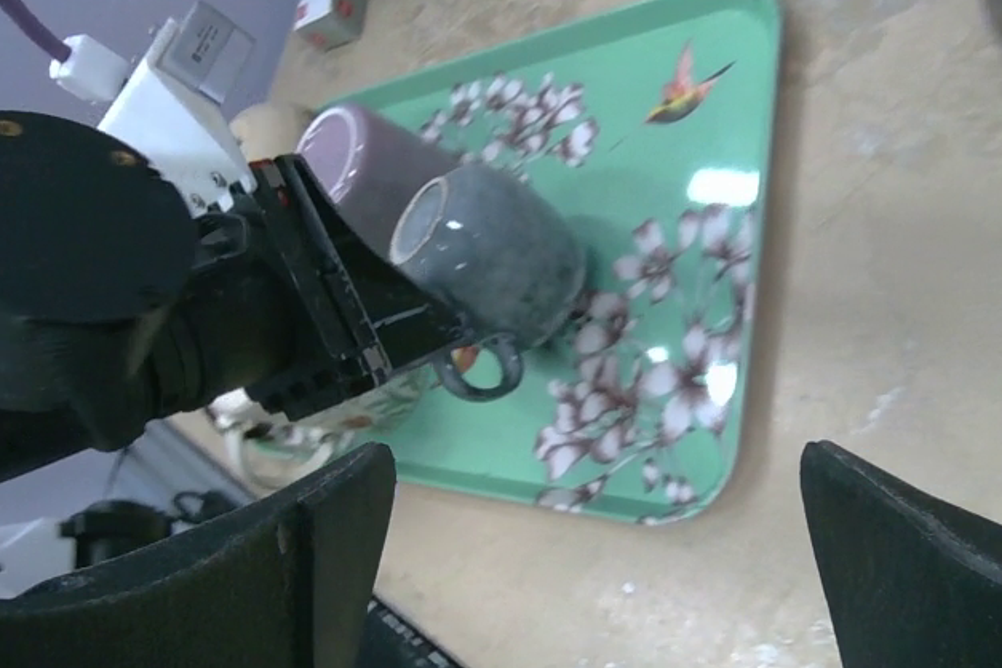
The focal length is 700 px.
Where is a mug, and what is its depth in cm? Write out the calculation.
Pixel: (485, 248)
Edge pixels: (400, 221), (552, 336)
Apparent size = √((552 - 400)² + (336 - 221)²) = 191 px
Physical size ≈ 10.4 cm
Depth = focal length × physical size / apparent size = 700 × 10.4 / 191 = 38.1 cm
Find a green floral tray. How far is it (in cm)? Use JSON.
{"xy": [617, 107], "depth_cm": 43.2}
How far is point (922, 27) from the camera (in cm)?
33.8
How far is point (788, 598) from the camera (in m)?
0.327
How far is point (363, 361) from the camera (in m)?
0.272
